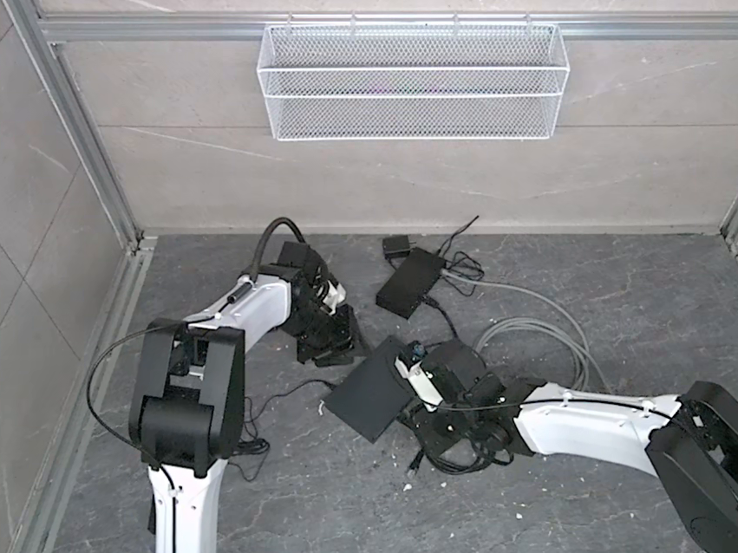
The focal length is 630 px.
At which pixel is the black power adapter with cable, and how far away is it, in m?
(395, 247), 1.200 m
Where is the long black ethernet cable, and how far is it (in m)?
(426, 297), 1.123 m
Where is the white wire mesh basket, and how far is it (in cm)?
(310, 93), 95.9 cm
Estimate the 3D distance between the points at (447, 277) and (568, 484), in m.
0.420
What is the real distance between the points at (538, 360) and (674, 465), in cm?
55.3
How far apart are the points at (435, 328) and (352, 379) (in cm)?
17.2
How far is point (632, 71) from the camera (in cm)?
101.5
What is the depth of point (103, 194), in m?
1.163
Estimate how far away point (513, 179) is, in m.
1.186
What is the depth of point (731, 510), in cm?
49.0
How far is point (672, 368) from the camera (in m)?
1.046
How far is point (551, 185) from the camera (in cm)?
119.4
